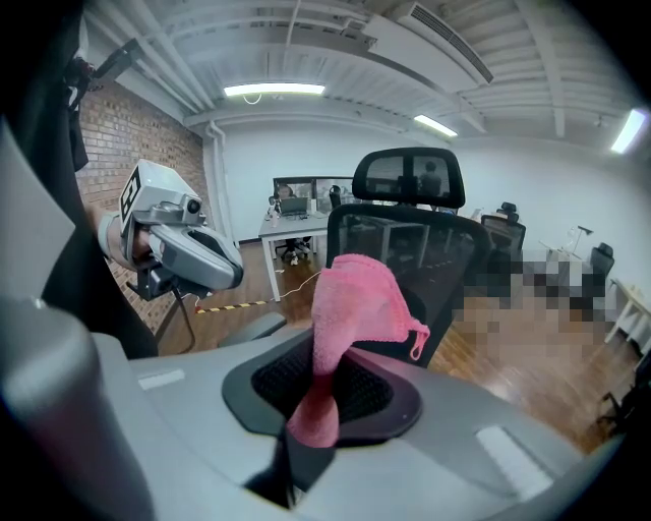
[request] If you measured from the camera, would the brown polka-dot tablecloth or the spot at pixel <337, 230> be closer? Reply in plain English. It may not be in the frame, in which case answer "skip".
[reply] skip
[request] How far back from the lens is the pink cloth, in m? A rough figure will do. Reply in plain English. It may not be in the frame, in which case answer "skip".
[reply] It's about 0.1 m away.
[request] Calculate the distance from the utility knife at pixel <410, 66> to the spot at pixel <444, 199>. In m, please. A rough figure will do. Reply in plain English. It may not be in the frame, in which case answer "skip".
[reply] skip
